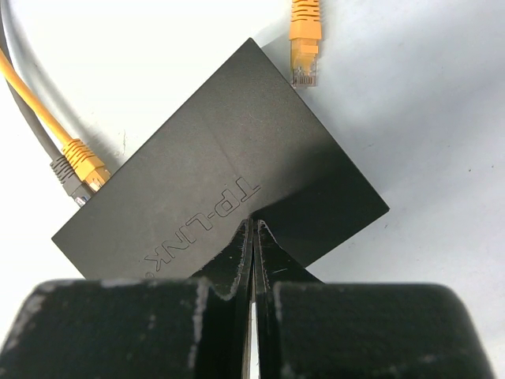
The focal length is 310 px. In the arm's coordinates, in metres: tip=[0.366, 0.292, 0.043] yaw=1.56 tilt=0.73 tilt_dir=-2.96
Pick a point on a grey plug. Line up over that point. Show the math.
Grey plug: at (65, 176)
Where the gripper would land: (261, 214)
Offset right in the picture ≈ -0.109 m
Offset up in the picture ≈ 0.022 m
Picture right, in the arm's axes = (cos(yaw), sin(yaw)) = (cos(1.56), sin(1.56)) = (0.011, 1.000)
Picture up, in the arm's axes = (-sin(yaw), cos(yaw)) = (-1.000, 0.011)
Move = offset right × picture right + offset up × picture up = -0.109 × (0.011, 1.000) + 0.022 × (-1.000, 0.011) = (-0.023, -0.109) m
Target = tip + move = (0.366, 0.292) + (-0.023, -0.109) = (0.343, 0.183) m
Length of the move = √((-0.023)² + (-0.109)²) = 0.111 m
Lined up before moving (within 0.02 m)? 0.111 ≥ 0.02, so no
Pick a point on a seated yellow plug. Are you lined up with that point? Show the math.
Seated yellow plug: at (83, 165)
Where the gripper would land: (261, 214)
Offset right in the picture ≈ -0.096 m
Offset up in the picture ≈ 0.028 m
Picture right, in the arm's axes = (cos(yaw), sin(yaw)) = (cos(1.56), sin(1.56)) = (0.011, 1.000)
Picture up, in the arm's axes = (-sin(yaw), cos(yaw)) = (-1.000, 0.011)
Move = offset right × picture right + offset up × picture up = -0.096 × (0.011, 1.000) + 0.028 × (-1.000, 0.011) = (-0.029, -0.096) m
Target = tip + move = (0.366, 0.292) + (-0.029, -0.096) = (0.337, 0.196) m
Length of the move = √((-0.029)² + (-0.096)²) = 0.100 m
Lined up (within 0.02 m)? 0.100 ≥ 0.02, so no
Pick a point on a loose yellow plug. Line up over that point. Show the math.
Loose yellow plug: at (304, 49)
Where the gripper would land: (261, 214)
Offset right in the picture ≈ 0.022 m
Offset up in the picture ≈ 0.082 m
Picture right, in the arm's axes = (cos(yaw), sin(yaw)) = (cos(1.56), sin(1.56)) = (0.011, 1.000)
Picture up, in the arm's axes = (-sin(yaw), cos(yaw)) = (-1.000, 0.011)
Move = offset right × picture right + offset up × picture up = 0.022 × (0.011, 1.000) + 0.082 × (-1.000, 0.011) = (-0.082, 0.023) m
Target = tip + move = (0.366, 0.292) + (-0.082, 0.023) = (0.284, 0.315) m
Length of the move = √((-0.082)² + 0.023²) = 0.085 m
Lined up before moving (within 0.02 m)? 0.085 ≥ 0.02, so no
